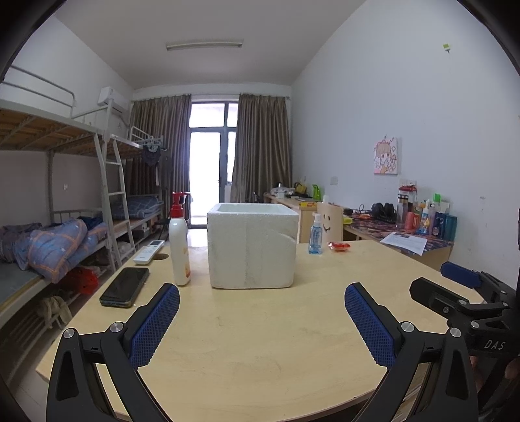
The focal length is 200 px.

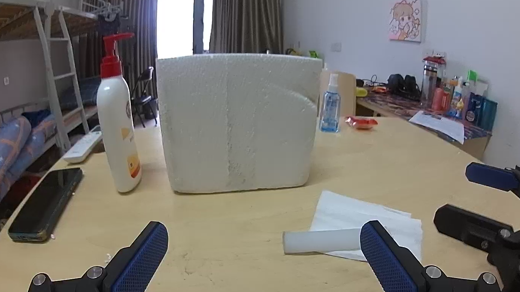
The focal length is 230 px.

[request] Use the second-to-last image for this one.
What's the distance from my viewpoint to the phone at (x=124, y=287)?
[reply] 33.8 cm
